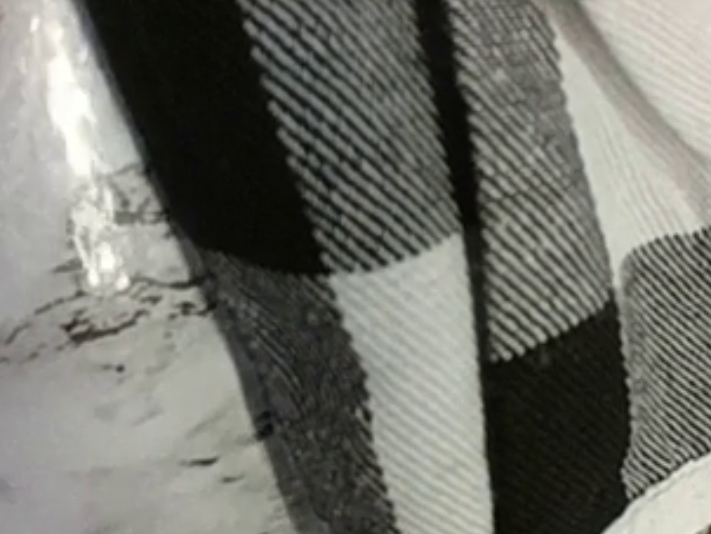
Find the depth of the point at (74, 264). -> 7.0 centimetres
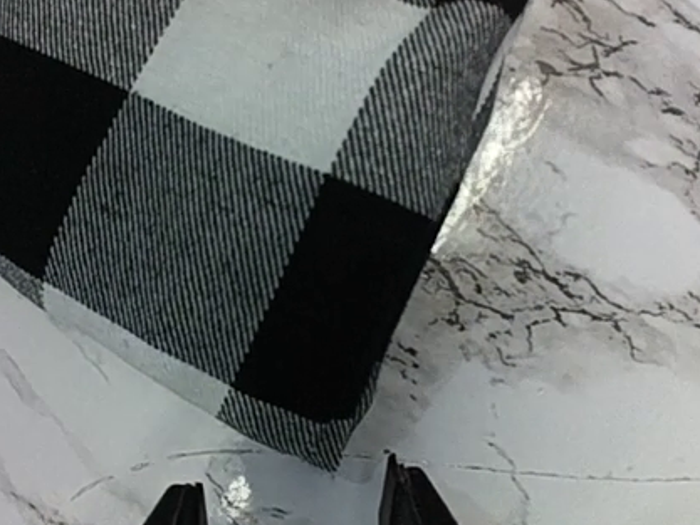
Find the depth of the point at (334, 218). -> 9.2 centimetres
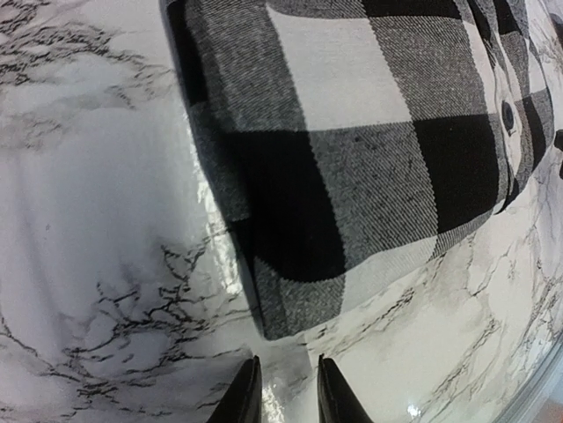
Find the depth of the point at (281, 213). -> 7.3 centimetres
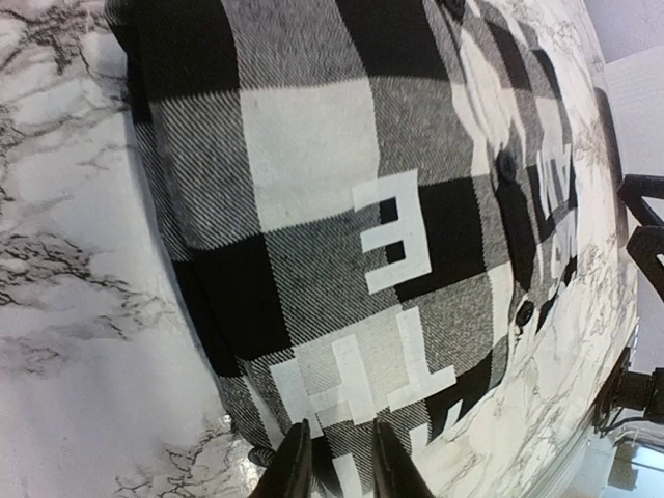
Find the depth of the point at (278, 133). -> 8.3 centimetres
